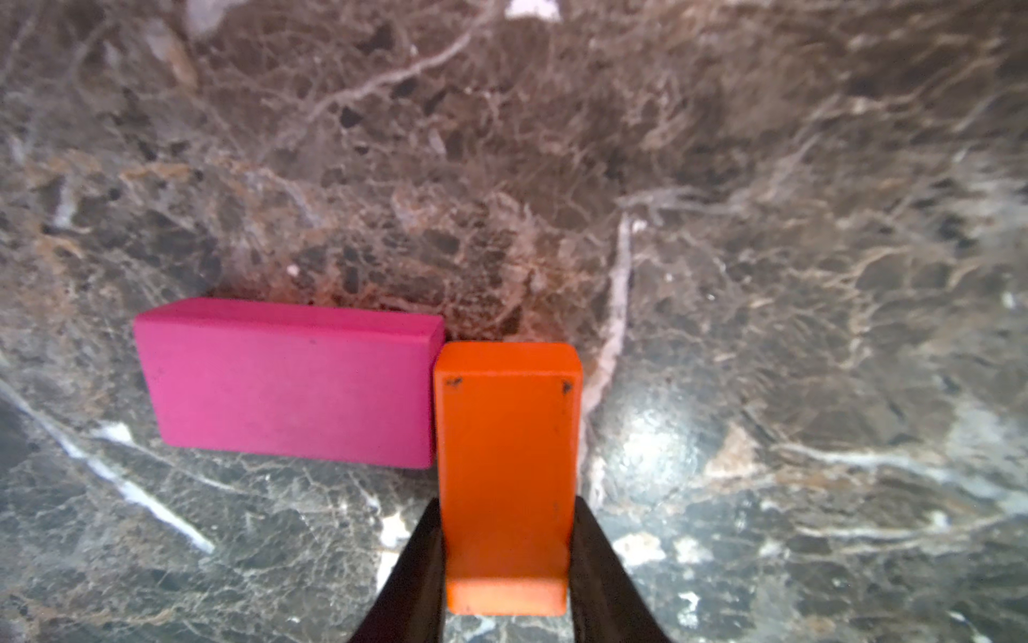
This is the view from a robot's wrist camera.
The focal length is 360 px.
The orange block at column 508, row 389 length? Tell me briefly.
It comes to about 6.1 cm.

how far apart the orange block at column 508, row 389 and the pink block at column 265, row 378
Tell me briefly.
Around 4.9 cm, point to point.

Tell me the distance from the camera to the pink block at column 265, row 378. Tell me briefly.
I'd say 7.3 cm.

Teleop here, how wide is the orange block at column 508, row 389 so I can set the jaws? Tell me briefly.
I'd put it at 2.8 cm.

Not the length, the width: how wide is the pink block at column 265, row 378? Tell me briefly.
Best guess: 3.0 cm.

